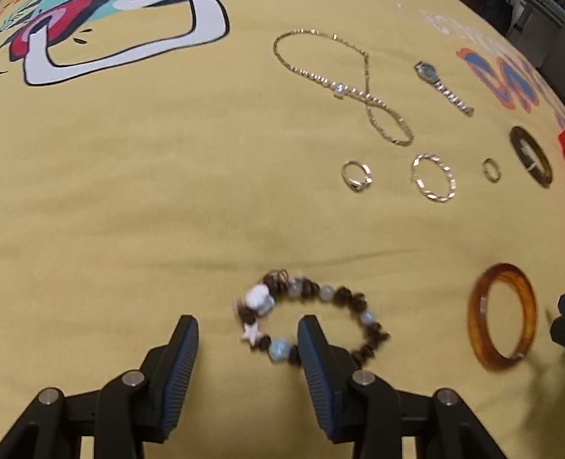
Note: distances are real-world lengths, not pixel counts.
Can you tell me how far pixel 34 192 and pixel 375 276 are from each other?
0.23m

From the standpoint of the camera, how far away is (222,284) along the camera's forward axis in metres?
0.15

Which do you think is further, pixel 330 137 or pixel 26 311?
pixel 330 137

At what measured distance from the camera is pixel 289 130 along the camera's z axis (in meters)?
0.19

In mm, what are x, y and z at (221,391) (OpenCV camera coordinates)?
(-28, 80, 127)

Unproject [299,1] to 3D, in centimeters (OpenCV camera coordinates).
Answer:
(3.0, -27.8, 27.8)

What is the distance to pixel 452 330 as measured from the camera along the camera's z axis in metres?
0.15

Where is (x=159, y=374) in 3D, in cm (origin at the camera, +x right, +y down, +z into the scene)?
(-3.5, 4.3, 7.3)

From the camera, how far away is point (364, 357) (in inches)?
5.52

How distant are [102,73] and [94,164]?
0.361 feet

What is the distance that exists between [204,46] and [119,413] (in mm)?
270

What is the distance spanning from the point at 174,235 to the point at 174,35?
0.21 meters

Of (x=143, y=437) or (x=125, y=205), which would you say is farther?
(x=125, y=205)

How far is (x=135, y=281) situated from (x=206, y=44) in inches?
8.38

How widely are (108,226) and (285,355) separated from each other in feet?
0.41

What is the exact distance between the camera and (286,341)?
0.457 ft

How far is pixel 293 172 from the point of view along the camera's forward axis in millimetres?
176

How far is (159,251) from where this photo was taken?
14.9 cm

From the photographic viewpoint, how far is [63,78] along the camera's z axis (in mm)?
197

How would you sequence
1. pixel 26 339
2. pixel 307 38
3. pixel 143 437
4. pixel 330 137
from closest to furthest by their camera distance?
pixel 143 437
pixel 26 339
pixel 330 137
pixel 307 38

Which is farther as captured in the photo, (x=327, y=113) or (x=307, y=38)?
(x=307, y=38)

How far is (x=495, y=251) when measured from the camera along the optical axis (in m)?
0.18

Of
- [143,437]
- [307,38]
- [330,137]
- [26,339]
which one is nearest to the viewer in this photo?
[143,437]
